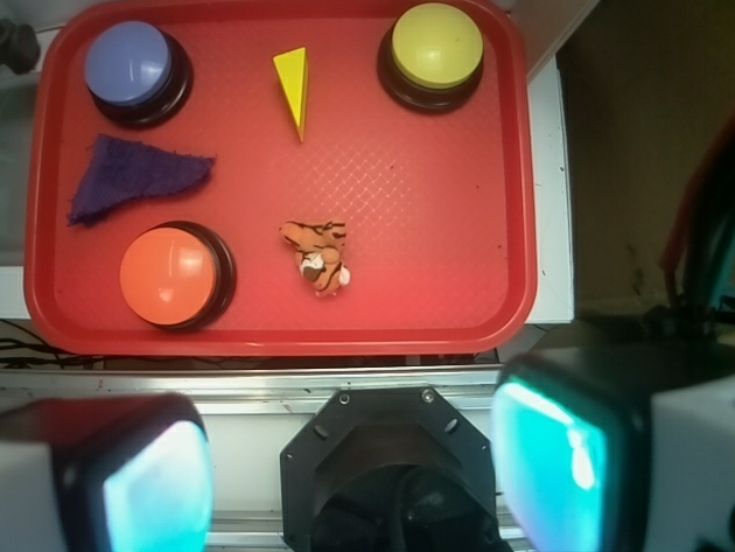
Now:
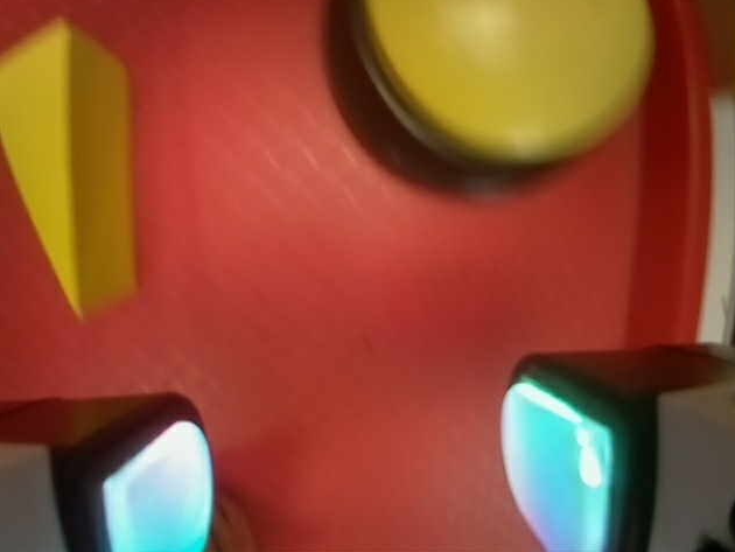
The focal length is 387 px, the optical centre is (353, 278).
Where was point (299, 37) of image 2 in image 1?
[345, 67]
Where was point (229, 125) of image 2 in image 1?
[322, 95]
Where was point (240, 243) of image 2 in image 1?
[326, 134]
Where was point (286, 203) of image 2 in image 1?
[342, 120]
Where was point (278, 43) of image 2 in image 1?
[338, 69]
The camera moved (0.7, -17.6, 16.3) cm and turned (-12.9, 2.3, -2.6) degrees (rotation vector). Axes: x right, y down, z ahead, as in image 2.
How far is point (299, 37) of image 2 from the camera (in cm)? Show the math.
In image 1: (345, 67)
Lens distortion: too large to triangulate
Estimated depth ≈ 10.8 cm
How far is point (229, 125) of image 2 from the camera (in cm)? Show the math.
In image 1: (322, 95)
Lens distortion: small
Corrected for the turn = (322, 95) rotated by (12.9, -2.3, 2.6) degrees = (312, -30)
Parallax in y = -30 - 125 = -155 px
Pixels from centre = -30 - 278 = -308 px
Depth = (focal length * move down - pixels from centre * move ahead) / parallax = (387 * (-17.6) - (-308) * 16.3) / (-155) = (-6811.2 - (-5020.4)) / (-155) = -1790.8 / (-155) = 11.6 cm
